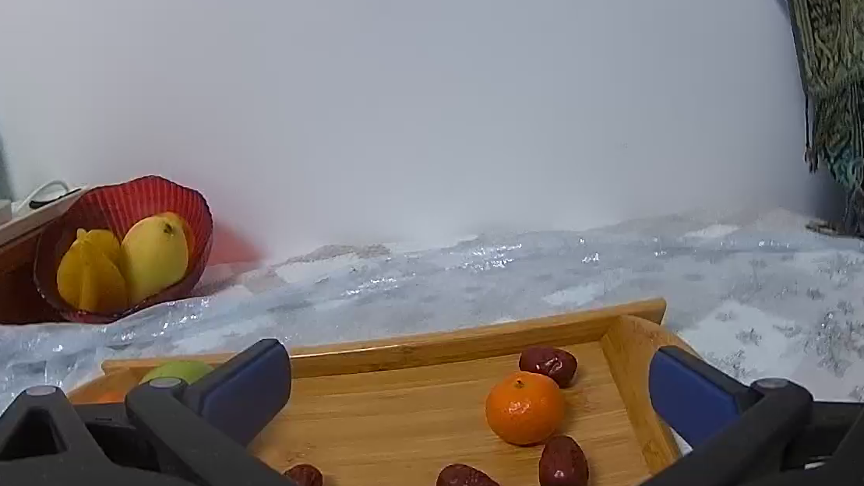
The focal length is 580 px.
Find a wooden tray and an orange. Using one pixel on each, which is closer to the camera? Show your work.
Wooden tray: pixel (381, 414), depth: about 29.5 cm
Orange: pixel (523, 403), depth: about 25.1 cm
Comparison: 25.1 < 29.5
Closer to the camera: orange
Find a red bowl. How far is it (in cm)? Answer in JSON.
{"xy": [117, 206], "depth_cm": 61.4}
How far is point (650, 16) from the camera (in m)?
0.61
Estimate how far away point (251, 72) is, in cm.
64.2
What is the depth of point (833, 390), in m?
0.26
